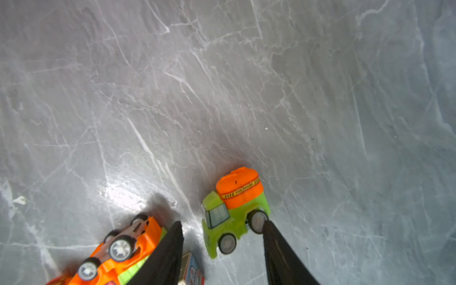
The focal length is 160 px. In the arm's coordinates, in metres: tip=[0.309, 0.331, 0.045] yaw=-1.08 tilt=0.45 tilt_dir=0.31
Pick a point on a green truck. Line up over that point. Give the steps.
Green truck: at (234, 212)
Spot straight below the gripper: (224, 230)
Error right in the image ≈ 0.006 m
Error up in the image ≈ 0.008 m
Image right, in the arm's axes = (cos(yaw), sin(yaw)) = (cos(-1.08), sin(-1.08)) = (0.471, -0.882)
Image up, in the arm's axes = (-sin(yaw), cos(yaw)) = (0.882, 0.471)
Move = error right × image right + error up × image up = 0.006 × (0.471, -0.882) + 0.008 × (0.882, 0.471) = (0.010, -0.002) m
Goal = tip + move = (0.309, 0.331) + (0.010, -0.002) = (0.319, 0.329) m
Distance to move = √(0.010² + (-0.002)²) = 0.010 m
Lined up to begin with (within 0.02 m)? 0.010 < 0.02, so yes
